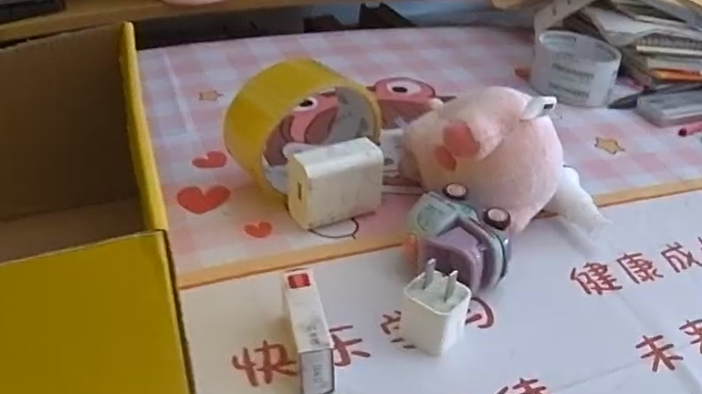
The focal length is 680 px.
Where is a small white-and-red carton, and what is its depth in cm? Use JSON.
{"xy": [308, 334], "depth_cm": 29.3}
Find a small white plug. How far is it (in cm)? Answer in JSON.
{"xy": [435, 311], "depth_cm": 31.2}
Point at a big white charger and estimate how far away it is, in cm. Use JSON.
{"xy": [340, 183], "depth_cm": 38.5}
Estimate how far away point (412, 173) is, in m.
0.421
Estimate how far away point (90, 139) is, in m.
0.376
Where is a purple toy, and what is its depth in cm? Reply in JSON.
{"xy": [463, 238], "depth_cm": 34.3}
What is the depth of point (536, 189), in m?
0.372
